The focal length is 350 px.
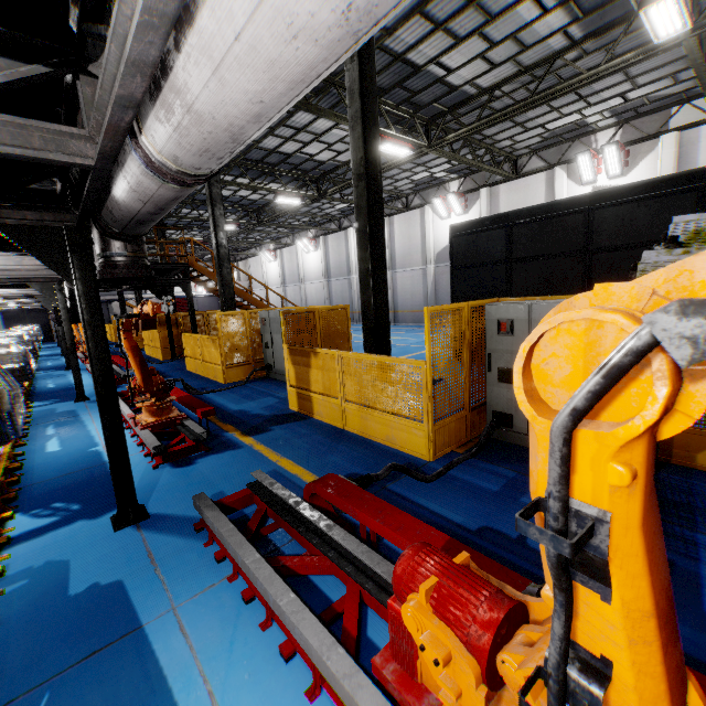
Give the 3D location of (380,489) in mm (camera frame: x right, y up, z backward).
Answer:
(348, -1753, -4543)

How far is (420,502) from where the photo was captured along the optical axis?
4.20 meters

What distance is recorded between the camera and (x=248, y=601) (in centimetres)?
295

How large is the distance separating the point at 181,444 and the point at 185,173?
5468mm

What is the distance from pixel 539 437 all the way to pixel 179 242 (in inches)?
597

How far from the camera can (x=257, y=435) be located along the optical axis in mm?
6691

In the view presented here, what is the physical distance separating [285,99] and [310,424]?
20.4 feet

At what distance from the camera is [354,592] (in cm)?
278

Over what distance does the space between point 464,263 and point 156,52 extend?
11.2 metres

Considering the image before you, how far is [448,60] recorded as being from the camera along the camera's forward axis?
10.5 metres

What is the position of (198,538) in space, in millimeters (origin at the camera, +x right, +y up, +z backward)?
(-1681, -2016, -3828)

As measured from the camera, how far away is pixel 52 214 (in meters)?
3.62

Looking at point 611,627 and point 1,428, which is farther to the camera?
point 1,428

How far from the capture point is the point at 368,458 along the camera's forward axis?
542cm

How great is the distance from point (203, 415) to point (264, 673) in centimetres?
461

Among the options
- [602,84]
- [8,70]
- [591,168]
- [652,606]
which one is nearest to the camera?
[652,606]

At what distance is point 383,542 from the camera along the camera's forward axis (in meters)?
3.57

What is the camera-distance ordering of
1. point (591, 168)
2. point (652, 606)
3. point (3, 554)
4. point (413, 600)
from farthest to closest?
point (591, 168) > point (3, 554) > point (413, 600) > point (652, 606)

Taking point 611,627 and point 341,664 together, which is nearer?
point 611,627

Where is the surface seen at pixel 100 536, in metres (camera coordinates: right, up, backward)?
(-2.85, -2.07, -3.98)

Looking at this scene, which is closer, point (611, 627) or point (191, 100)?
point (611, 627)

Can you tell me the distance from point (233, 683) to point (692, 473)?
545 cm

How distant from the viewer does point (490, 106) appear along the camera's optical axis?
1342cm
